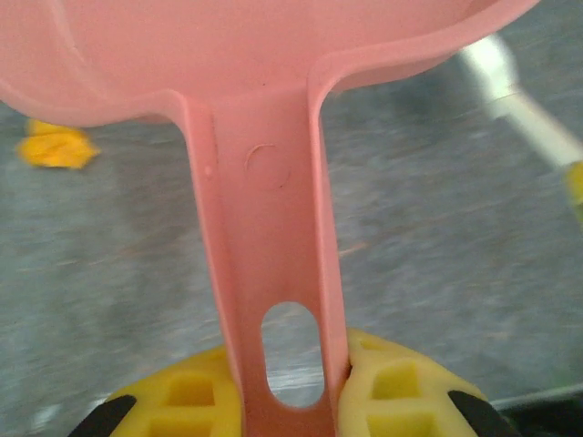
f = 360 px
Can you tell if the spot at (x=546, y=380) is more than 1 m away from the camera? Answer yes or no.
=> No.
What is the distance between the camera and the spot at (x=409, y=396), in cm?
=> 7.2 cm.
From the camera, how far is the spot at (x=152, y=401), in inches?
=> 2.6 in.
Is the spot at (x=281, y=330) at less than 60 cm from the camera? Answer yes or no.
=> Yes.
